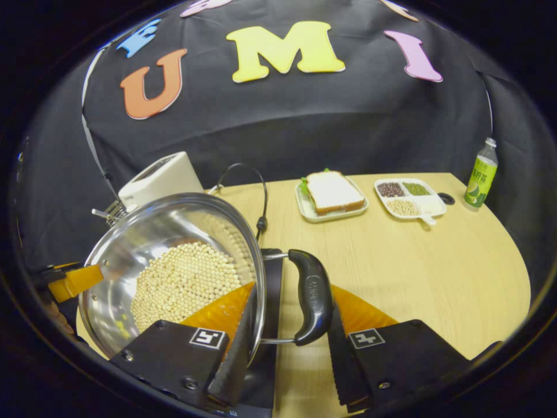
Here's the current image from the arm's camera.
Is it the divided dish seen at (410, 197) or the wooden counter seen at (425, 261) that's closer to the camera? The wooden counter
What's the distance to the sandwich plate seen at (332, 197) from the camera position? Around 36.9 centimeters
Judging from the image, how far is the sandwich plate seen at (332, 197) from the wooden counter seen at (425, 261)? Around 23.1 centimeters
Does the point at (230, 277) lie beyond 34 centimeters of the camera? Nope
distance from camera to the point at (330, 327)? Around 8.0 centimeters
